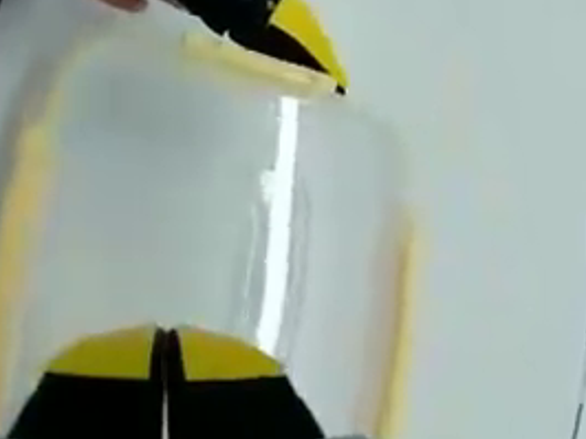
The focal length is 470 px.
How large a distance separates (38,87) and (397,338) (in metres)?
0.226

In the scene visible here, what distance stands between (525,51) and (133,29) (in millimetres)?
341

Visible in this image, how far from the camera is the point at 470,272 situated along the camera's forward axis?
28.1 centimetres

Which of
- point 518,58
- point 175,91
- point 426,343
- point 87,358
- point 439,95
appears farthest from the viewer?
point 518,58

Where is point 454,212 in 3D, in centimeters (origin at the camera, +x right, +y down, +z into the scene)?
(10.3, 0.0, 28.3)

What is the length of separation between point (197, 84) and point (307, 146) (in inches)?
2.58

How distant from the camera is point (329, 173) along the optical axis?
0.805 feet

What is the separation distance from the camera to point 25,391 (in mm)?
164

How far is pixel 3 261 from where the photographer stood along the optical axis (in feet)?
0.549

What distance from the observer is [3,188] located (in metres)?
0.171

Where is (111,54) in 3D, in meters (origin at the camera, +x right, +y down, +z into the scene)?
(-0.087, -0.080, 0.203)

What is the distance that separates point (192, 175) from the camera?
0.212m

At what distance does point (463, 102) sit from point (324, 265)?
16.3 centimetres

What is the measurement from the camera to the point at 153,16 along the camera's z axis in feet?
0.709

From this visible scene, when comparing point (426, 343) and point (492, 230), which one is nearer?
point (426, 343)

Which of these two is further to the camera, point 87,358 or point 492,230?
point 492,230

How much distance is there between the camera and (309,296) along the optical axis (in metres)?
0.228

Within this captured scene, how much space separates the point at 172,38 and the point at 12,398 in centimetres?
19.1

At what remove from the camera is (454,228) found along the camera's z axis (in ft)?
0.920

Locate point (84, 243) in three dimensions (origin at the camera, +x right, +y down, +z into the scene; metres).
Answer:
(-0.088, 0.012, 0.185)

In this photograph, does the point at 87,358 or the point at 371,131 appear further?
the point at 371,131

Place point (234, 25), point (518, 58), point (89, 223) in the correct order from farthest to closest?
point (518, 58), point (89, 223), point (234, 25)

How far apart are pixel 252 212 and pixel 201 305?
0.050 metres
